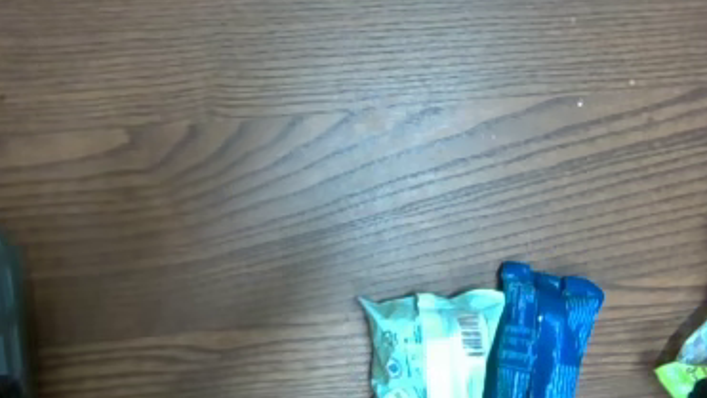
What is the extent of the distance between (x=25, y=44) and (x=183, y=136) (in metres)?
0.11

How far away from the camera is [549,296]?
1.204 feet

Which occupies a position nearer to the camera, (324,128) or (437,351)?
(437,351)

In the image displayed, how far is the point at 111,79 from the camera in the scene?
36.2 centimetres

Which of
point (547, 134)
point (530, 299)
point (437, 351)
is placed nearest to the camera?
point (437, 351)

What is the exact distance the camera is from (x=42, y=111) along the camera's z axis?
1.172ft

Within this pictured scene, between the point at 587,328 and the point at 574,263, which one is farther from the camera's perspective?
the point at 574,263

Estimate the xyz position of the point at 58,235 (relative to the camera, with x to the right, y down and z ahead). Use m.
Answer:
(-0.172, 0.021, 0.357)

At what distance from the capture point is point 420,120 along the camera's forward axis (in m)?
0.38

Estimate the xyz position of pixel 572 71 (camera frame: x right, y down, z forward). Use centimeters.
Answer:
(13.9, -8.1, 39.4)

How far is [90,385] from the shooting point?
35.9 cm

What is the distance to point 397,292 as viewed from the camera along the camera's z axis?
0.38m

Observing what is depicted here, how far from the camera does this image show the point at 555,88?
392 millimetres

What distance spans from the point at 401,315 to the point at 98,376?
18.0 centimetres

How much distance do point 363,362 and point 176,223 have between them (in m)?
0.14

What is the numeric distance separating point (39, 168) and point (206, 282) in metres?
0.12

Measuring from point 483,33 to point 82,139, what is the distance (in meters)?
0.25

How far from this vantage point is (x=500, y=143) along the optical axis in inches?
15.27

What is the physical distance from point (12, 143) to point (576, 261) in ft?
1.14

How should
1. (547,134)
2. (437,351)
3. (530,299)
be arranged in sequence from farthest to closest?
(547,134), (530,299), (437,351)

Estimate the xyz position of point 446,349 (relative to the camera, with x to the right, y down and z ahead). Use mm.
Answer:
(51, 83, 343)

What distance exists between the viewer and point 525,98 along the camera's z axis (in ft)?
1.28
